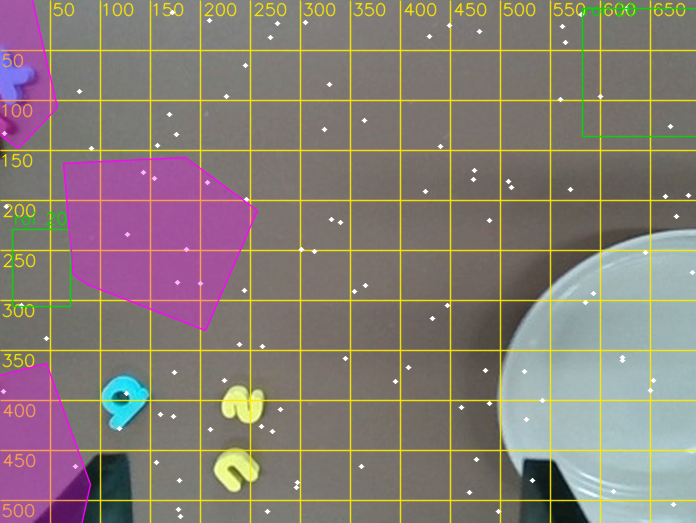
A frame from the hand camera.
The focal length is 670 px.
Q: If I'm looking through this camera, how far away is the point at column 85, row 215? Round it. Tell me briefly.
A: Looks like 15 inches.
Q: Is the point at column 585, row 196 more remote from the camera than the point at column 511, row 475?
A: no
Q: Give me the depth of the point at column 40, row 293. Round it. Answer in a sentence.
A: The camera is 16 inches from the point at column 40, row 293.
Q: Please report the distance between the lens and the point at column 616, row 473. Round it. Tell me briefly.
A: 16 inches, roughly.
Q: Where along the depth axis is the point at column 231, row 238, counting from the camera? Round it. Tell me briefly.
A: 15 inches.
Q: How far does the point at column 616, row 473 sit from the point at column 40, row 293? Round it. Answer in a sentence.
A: It's about 15 inches.
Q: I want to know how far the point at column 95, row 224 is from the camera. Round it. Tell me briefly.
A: Roughly 15 inches.
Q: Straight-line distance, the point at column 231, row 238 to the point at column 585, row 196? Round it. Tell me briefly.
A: Straight line: 8 inches.
